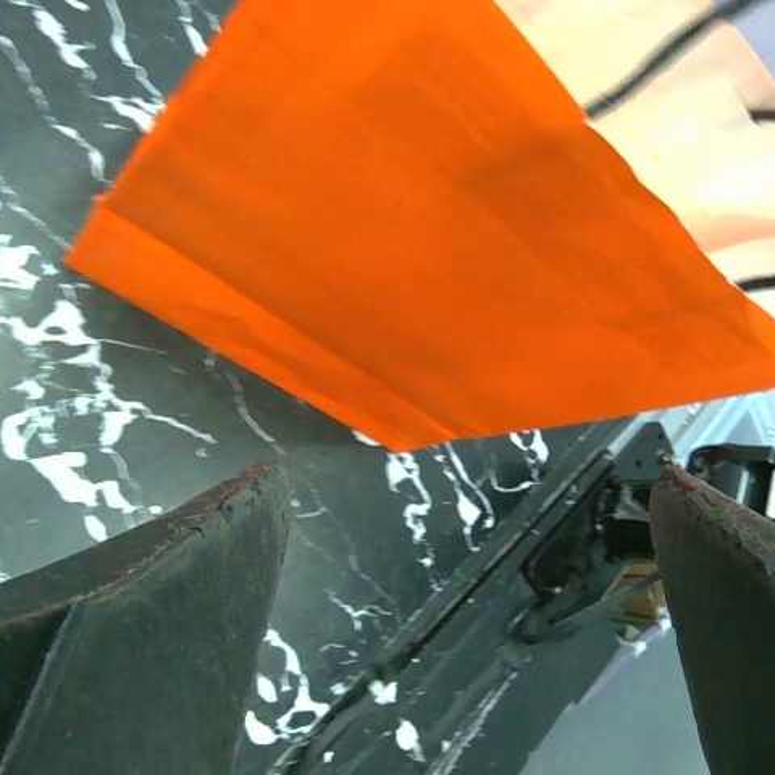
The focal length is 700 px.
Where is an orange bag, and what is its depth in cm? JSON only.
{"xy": [373, 217], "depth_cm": 23.1}
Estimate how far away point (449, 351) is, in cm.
29.3
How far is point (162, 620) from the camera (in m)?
0.09
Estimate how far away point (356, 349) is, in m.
0.32
